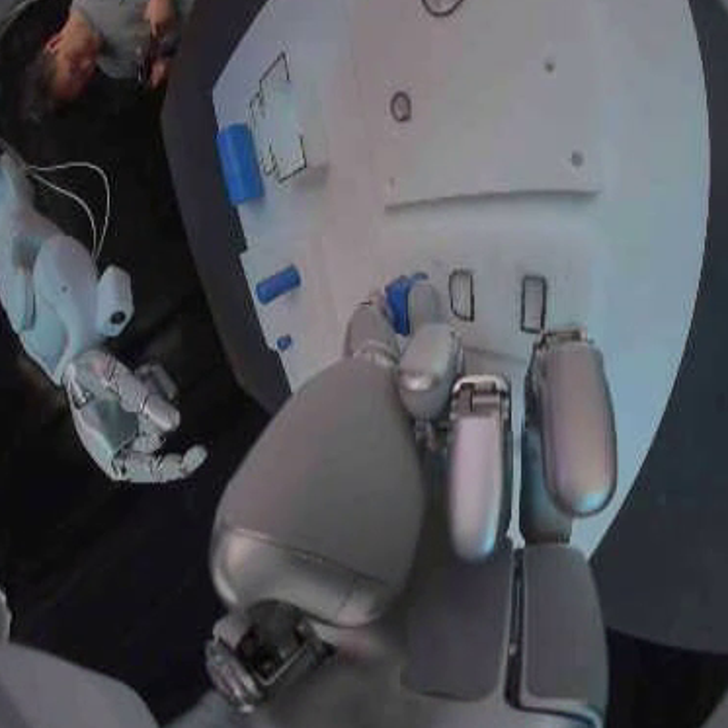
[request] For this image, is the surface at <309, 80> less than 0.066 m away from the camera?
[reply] No.
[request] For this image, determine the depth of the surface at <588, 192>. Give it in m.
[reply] 0.077
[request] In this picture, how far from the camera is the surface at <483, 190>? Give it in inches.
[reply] 4.1
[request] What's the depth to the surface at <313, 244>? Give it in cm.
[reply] 20.3
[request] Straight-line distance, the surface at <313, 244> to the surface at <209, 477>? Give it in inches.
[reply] 36.8
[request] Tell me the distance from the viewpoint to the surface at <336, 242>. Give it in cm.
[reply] 18.7
